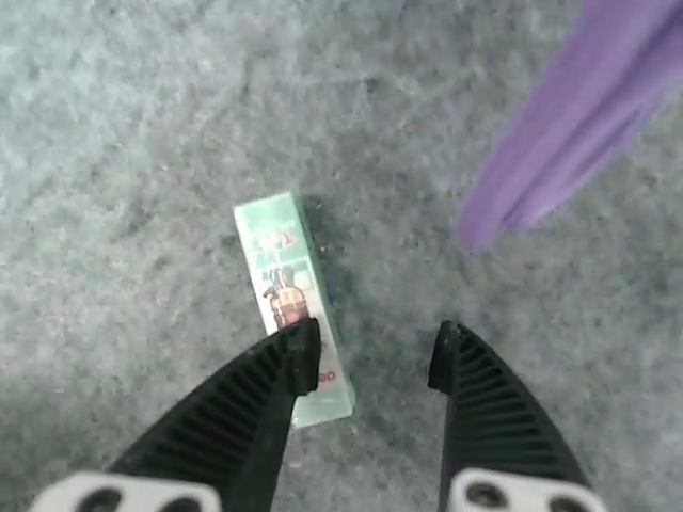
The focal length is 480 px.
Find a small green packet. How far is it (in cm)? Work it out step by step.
Position in the image: (273, 232)
Edges: (263, 319), (327, 301)
Size in pixels = sqrt((327 - 263)**2 + (319 - 301)**2) = 66 px
Actual size ~ 1.8 cm
Depth = focal length * actual size / size in pixels = 480 * 1.8 / 66 = 13.1 cm
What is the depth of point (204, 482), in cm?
7.8
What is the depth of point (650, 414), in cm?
12.9
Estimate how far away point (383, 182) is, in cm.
13.5
